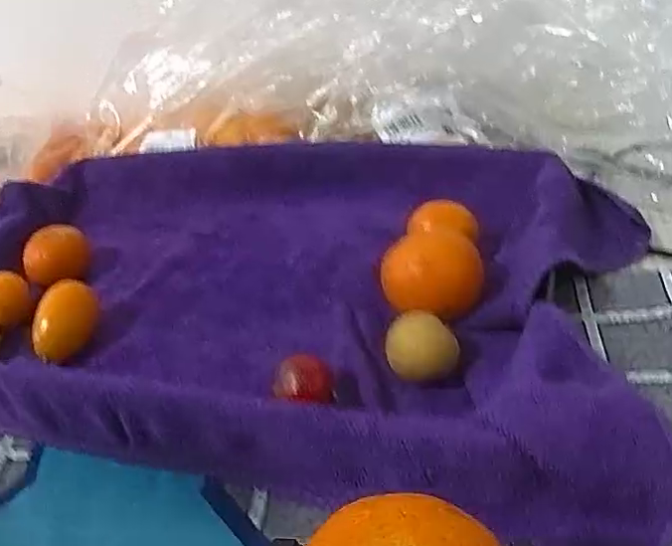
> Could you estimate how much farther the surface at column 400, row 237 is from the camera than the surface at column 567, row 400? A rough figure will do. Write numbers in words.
One hundred fifty-three millimetres
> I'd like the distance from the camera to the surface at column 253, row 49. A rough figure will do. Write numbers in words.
Four hundred thirty-nine millimetres
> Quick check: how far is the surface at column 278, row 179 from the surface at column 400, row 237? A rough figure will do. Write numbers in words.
Ninety-three millimetres
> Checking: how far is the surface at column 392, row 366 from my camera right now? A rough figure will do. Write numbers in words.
Two hundred twenty-eight millimetres
